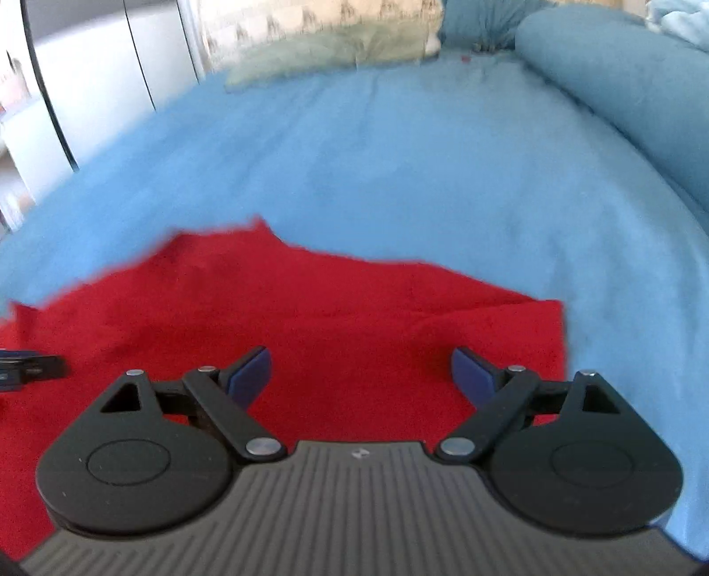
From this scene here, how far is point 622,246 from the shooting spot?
0.551ft

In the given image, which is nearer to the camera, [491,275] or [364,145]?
[491,275]

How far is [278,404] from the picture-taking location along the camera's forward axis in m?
0.12

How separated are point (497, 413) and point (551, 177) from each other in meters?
0.24

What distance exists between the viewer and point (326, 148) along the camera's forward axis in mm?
323

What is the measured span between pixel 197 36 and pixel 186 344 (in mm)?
1607

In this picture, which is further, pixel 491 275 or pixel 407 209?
pixel 407 209

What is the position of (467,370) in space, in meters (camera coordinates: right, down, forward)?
(0.039, 0.032, 0.113)

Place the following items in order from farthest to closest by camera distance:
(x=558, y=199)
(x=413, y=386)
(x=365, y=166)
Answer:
(x=365, y=166) > (x=558, y=199) > (x=413, y=386)

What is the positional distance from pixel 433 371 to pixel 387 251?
85mm

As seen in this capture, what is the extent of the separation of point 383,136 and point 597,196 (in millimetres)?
221

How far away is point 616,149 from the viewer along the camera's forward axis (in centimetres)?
27.0

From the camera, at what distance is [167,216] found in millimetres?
268

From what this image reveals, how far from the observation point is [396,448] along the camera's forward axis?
0.193ft

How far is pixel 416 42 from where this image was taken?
0.65m

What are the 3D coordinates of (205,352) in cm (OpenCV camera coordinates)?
(-7.4, 3.4, 14.3)

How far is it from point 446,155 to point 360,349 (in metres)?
0.22

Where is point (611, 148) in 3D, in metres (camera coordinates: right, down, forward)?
(0.287, -0.153, 0.272)

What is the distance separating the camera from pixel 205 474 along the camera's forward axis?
47mm

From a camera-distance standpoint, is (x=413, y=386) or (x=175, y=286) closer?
(x=413, y=386)

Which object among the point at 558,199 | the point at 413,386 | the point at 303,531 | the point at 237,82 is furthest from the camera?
the point at 237,82

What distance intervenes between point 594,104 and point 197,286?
0.56 metres

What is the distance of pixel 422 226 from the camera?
20.5 centimetres
